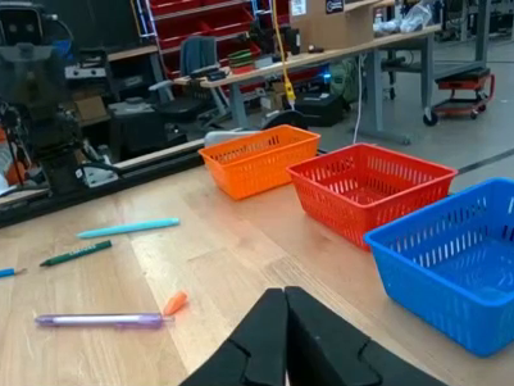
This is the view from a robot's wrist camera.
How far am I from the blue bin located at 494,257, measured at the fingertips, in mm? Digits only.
316
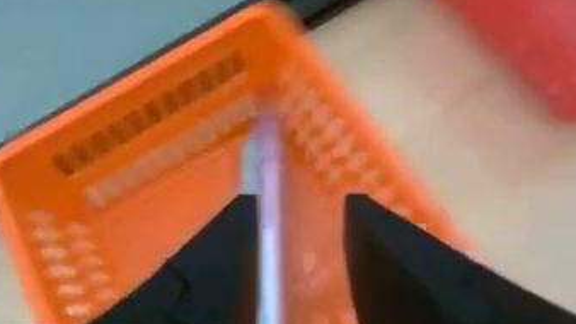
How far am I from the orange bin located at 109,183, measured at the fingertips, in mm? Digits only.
121
